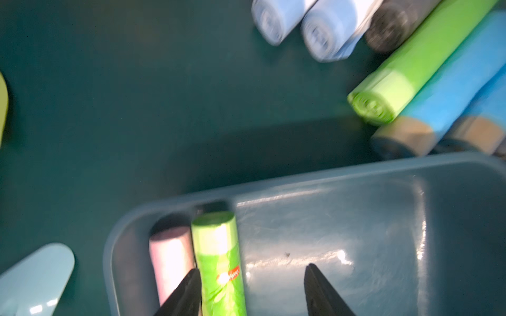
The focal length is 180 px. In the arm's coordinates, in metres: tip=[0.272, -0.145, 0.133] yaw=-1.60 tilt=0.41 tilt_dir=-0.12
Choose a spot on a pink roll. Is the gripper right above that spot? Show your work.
Pink roll: pixel (171, 247)
Where the gripper would land: (246, 204)
Offset right in the image ≈ -0.077 m
Offset up in the image ≈ -0.030 m
Image right, in the arm's axes = (cos(yaw), sin(yaw)) = (cos(-1.60), sin(-1.60)) = (-0.029, -1.000)
Image up, in the arm's axes = (-sin(yaw), cos(yaw)) = (1.000, -0.029)
Move = offset right × image right + offset up × image up = -0.077 × (-0.029, -1.000) + (-0.030) × (1.000, -0.029) = (-0.028, 0.078) m
Goal = tip + move = (0.272, -0.145) + (-0.028, 0.078) = (0.244, -0.067) m
Length of the move = √((-0.028)² + 0.078²) = 0.083 m
Lined up (within 0.02 m)? 0.083 ≥ 0.02, so no
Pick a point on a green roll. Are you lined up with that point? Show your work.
Green roll: pixel (389, 88)
Where the gripper would land: (246, 204)
Offset right in the image ≈ 0.138 m
Offset up in the image ≈ 0.116 m
Image right, in the arm's axes = (cos(yaw), sin(yaw)) = (cos(-1.60), sin(-1.60)) = (-0.029, -1.000)
Image up, in the arm's axes = (-sin(yaw), cos(yaw)) = (1.000, -0.029)
Move = offset right × image right + offset up × image up = 0.138 × (-0.029, -1.000) + 0.116 × (1.000, -0.029) = (0.112, -0.141) m
Goal = tip + move = (0.272, -0.145) + (0.112, -0.141) = (0.384, -0.286) m
Length of the move = √(0.112² + (-0.141)²) = 0.180 m
Lined up (within 0.02 m)? 0.180 ≥ 0.02, so no
